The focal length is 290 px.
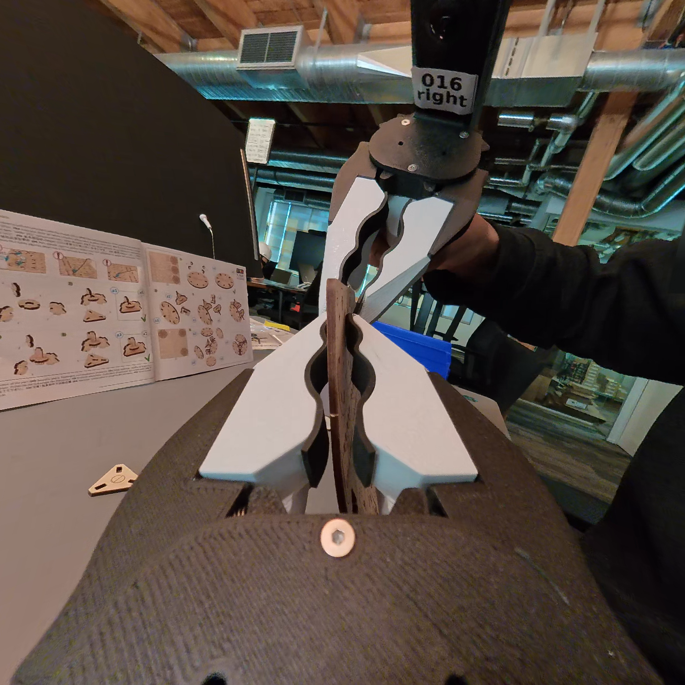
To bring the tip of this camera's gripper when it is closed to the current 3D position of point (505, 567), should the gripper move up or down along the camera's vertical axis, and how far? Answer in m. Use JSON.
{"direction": "down", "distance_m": 0.051}

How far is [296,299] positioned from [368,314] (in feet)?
10.243

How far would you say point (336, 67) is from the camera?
2.490 m

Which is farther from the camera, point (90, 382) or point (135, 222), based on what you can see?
point (135, 222)

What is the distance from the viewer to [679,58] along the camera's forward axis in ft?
5.841

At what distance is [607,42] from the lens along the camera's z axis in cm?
223.3

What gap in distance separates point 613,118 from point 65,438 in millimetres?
3628

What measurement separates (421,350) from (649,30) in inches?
130.73

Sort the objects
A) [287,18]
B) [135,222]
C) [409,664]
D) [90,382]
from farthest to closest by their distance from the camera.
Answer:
1. [287,18]
2. [135,222]
3. [90,382]
4. [409,664]

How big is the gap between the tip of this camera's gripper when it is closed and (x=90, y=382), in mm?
296

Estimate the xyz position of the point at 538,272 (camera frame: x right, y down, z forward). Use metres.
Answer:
(0.201, -0.072, 0.295)

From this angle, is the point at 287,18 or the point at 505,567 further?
the point at 287,18

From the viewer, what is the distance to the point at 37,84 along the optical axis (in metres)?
0.283

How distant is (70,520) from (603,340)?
1.634 feet

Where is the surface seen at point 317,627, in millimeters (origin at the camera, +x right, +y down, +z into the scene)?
(-4, 40, 41)

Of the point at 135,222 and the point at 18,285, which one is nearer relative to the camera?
the point at 18,285

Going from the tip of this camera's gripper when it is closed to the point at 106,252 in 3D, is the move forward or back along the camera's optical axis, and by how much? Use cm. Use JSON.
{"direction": "forward", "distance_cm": 15.6}

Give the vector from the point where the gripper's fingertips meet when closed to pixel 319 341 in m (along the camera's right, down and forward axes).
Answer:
(-0.009, 0.014, -0.043)

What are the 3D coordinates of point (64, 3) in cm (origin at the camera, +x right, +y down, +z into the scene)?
(-29.9, -36.5, 30.9)

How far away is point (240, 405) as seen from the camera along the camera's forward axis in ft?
0.267

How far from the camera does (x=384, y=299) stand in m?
0.164

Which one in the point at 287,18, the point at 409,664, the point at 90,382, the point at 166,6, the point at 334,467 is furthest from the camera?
the point at 166,6

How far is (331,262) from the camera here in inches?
6.71

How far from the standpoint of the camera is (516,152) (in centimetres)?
377.0

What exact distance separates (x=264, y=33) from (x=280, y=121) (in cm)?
212.0

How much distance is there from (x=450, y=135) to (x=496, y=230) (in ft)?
0.403

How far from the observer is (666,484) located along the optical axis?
0.756ft
